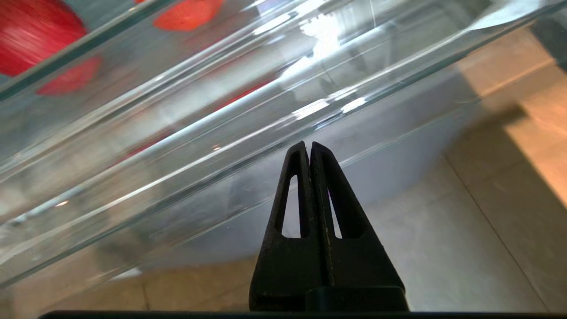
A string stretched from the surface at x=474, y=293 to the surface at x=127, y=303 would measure 121.4 centimetres.
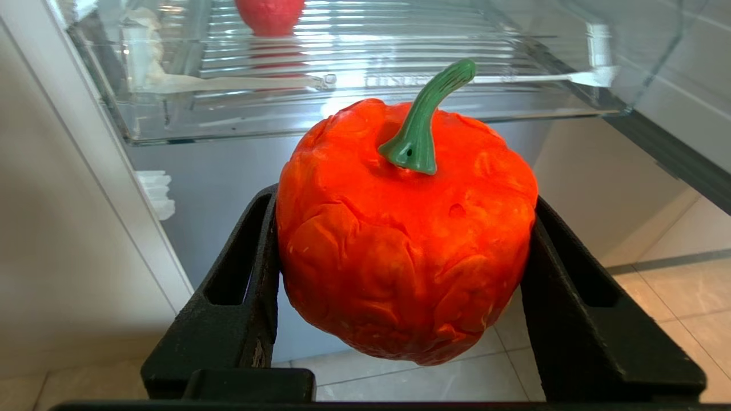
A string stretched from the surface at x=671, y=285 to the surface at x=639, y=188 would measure 57.3 centimetres.
